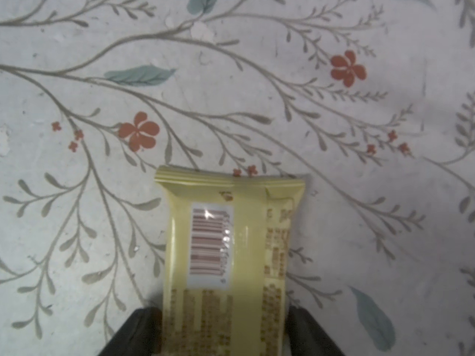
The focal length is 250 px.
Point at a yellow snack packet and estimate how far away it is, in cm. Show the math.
Location: (231, 215)
Opposite edges: (164, 281), (285, 292)
Apparent size = √((285 - 164)² + (292 - 281)²) = 121 px
True size ≈ 4.4 cm
Distance from the camera = focal length × true size / apparent size = 250 × 4.4 / 121 = 9.1 cm
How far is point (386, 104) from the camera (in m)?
0.10
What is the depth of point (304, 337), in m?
0.08
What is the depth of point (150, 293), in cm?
10.0
